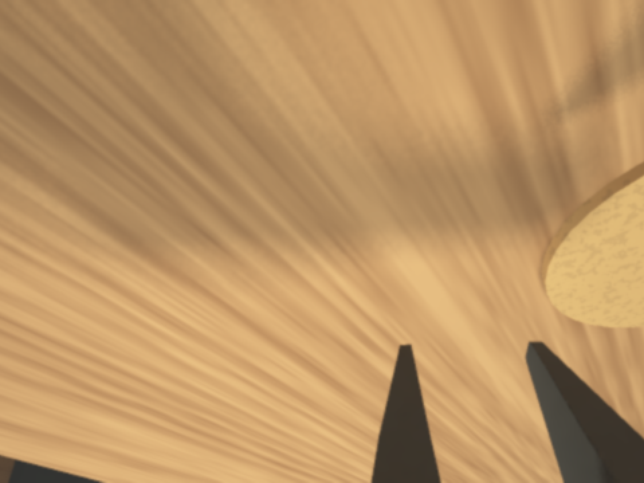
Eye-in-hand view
depth offset pixel (395, 295) relative to pixel (277, 126): 5.5 cm
pixel (354, 31) camera range: 10.0 cm
farther from camera (pixel (239, 344) vs pixel (11, 28)): pixel (239, 344)
pixel (315, 129) depth value: 11.8 cm
viewer distance to pixel (86, 157): 12.2 cm
Distance (pixel (11, 28), pixel (86, 157)): 3.1 cm
